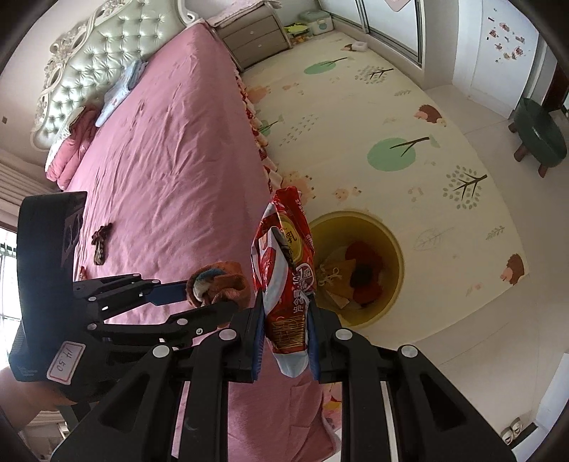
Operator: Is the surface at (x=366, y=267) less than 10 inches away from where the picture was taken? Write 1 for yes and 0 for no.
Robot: 0
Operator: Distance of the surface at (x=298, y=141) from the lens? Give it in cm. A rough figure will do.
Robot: Maybe 90 centimeters.
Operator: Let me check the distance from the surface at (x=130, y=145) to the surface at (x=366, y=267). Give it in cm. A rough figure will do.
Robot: They're about 87 centimeters apart.
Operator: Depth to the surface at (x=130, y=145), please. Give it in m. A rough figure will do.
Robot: It's roughly 0.54 meters from the lens.
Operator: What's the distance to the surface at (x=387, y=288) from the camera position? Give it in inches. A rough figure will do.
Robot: It's roughly 22 inches from the lens.
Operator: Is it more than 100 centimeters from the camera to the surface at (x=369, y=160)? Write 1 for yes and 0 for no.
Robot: 0
